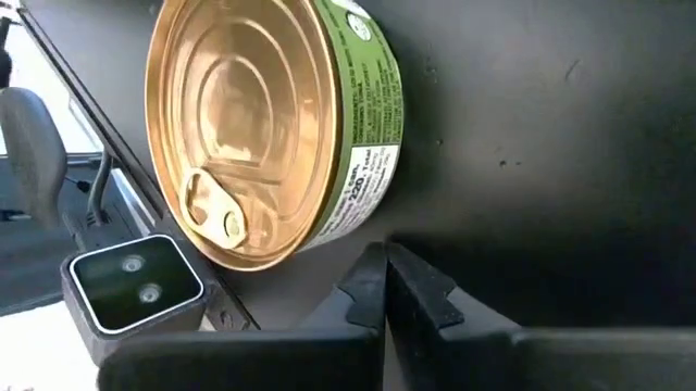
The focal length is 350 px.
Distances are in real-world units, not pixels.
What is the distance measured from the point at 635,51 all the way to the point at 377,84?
0.177 feet

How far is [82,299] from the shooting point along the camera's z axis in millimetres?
142

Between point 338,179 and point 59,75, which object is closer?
point 338,179

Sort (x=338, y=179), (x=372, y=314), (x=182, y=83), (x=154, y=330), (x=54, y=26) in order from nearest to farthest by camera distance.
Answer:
(x=372, y=314)
(x=338, y=179)
(x=182, y=83)
(x=154, y=330)
(x=54, y=26)

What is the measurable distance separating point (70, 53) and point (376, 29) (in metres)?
0.253

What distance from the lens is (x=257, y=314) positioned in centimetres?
15.9

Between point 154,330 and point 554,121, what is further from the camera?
point 154,330

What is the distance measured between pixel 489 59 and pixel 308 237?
0.063m

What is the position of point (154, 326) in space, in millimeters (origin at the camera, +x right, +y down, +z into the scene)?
(-84, 54, 148)

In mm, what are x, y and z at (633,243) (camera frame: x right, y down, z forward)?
(60, 10, 75)

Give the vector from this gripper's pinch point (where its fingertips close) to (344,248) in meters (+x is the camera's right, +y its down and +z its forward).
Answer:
(-0.014, -0.001, 0.014)

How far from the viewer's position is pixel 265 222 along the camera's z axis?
0.096 metres

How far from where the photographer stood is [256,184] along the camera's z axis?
3.78 inches

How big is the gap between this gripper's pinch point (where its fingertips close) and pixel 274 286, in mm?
62

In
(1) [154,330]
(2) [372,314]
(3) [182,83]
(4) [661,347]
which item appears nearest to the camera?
(4) [661,347]

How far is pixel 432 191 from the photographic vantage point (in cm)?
10.1

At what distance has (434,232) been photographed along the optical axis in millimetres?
102

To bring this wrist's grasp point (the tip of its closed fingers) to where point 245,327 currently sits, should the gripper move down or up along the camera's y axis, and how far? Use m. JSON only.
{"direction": "down", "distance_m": 0.042}

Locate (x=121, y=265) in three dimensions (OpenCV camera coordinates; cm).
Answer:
(-10.5, 3.1, 15.9)

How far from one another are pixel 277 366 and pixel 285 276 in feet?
0.367

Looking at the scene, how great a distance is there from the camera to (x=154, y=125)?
12.1 cm

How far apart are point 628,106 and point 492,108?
0.027m

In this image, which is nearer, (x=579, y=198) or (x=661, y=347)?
(x=661, y=347)

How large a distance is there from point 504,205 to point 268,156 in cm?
6.2

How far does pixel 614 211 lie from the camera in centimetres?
7.7

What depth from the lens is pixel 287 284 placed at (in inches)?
5.66

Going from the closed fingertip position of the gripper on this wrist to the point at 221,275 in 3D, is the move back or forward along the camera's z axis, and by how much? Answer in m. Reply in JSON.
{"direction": "forward", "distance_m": 0.062}
